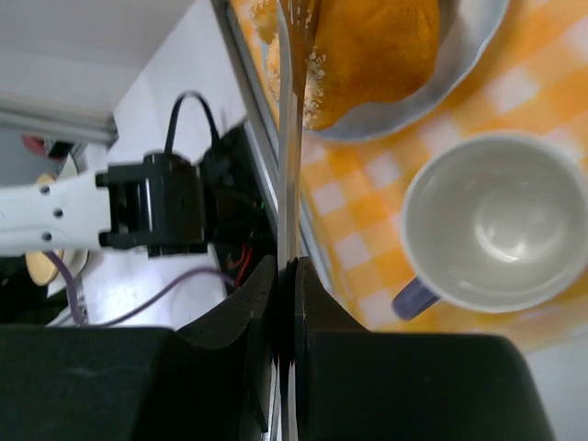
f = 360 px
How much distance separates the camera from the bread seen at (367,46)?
194 millimeters
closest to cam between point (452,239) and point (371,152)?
point (452,239)
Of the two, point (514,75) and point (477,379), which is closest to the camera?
point (477,379)
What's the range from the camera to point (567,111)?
221 millimeters
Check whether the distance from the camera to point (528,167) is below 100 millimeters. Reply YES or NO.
NO
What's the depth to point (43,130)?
523 millimeters
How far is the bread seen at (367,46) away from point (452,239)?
119 millimeters
